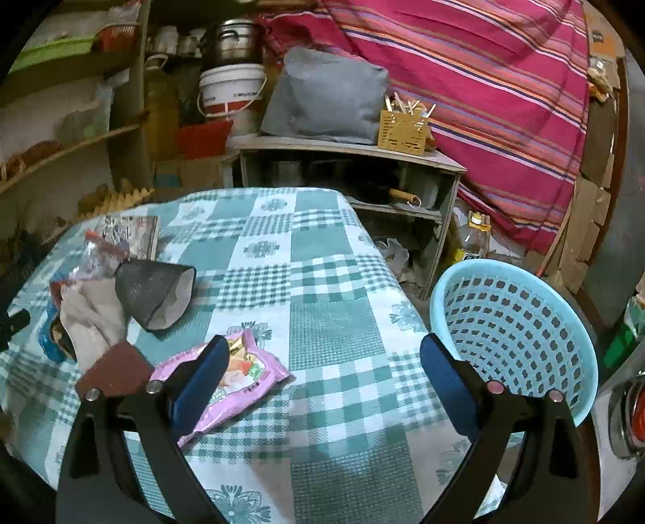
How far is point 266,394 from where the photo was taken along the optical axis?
165 mm

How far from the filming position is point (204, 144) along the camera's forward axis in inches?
28.69

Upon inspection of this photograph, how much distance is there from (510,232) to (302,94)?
126.6 cm

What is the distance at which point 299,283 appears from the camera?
0.889ft

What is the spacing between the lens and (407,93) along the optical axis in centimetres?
82.2

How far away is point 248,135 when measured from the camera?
925 millimetres

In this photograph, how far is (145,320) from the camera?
0.179 metres

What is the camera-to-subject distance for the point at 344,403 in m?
0.161

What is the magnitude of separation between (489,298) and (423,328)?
0.580ft

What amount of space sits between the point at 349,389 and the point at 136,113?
99.4 centimetres

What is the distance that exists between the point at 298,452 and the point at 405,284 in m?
0.982

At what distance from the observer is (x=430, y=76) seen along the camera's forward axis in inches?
29.63

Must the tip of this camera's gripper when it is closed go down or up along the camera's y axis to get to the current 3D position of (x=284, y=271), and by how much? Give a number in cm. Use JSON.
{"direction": "up", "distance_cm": 2.9}

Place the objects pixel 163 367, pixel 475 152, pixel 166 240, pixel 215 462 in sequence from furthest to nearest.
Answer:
1. pixel 475 152
2. pixel 166 240
3. pixel 163 367
4. pixel 215 462

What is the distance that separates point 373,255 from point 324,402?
204mm

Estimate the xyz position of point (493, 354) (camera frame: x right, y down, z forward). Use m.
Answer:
(0.288, 0.153, 0.328)

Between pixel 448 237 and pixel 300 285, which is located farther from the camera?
pixel 448 237

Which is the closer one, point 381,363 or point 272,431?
point 272,431

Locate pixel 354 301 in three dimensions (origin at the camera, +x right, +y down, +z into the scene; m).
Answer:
(0.032, 0.038, 0.252)

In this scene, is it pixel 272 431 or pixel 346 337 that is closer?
pixel 272 431

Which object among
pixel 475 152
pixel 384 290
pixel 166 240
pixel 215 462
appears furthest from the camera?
pixel 475 152

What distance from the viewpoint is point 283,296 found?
0.256 m

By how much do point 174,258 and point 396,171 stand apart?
0.879 meters

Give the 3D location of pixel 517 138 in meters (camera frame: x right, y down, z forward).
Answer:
(0.934, -0.604, 0.799)

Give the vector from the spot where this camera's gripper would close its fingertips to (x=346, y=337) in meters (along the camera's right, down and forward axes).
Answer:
(0.019, 0.028, 0.083)

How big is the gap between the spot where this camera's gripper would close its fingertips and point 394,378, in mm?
86

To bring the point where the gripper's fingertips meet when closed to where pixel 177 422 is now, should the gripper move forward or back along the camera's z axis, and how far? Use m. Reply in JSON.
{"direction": "back", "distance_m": 0.074}
